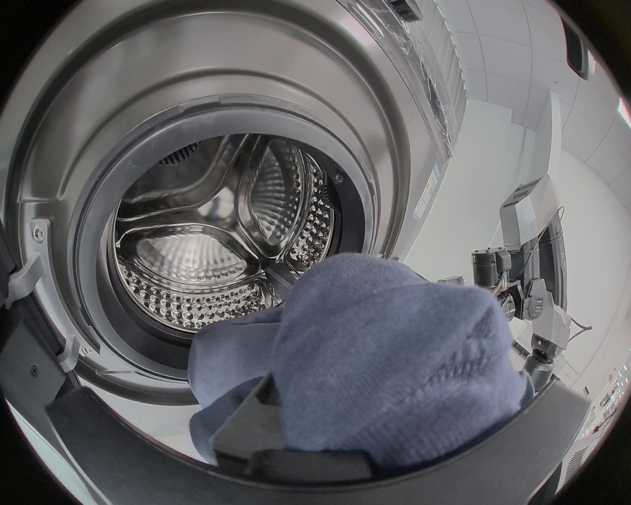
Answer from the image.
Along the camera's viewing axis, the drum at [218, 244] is 400 millimeters out.
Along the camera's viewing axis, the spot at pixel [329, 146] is 118 millimeters out.
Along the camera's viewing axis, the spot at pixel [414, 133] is 162 millimeters out.
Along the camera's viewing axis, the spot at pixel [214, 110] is 65 millimeters out.
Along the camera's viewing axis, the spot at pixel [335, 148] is 122 millimeters out.
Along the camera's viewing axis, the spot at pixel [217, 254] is 411 millimeters out.
